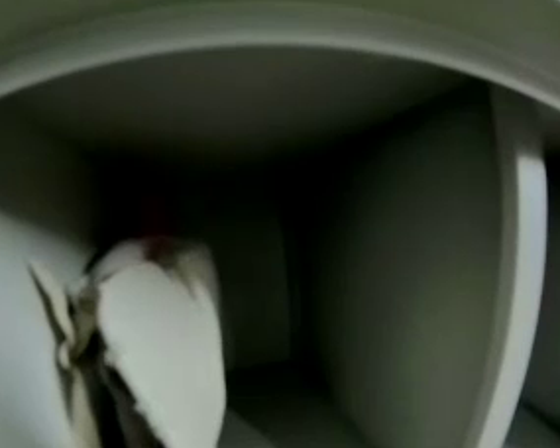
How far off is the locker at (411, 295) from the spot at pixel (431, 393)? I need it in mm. 69 mm
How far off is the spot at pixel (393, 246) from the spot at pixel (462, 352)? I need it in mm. 93 mm
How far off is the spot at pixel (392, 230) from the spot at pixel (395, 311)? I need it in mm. 61 mm
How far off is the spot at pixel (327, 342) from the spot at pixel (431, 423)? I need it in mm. 190 mm
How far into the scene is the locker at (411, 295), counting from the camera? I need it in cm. 20.7 cm
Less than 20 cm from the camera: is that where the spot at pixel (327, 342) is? No
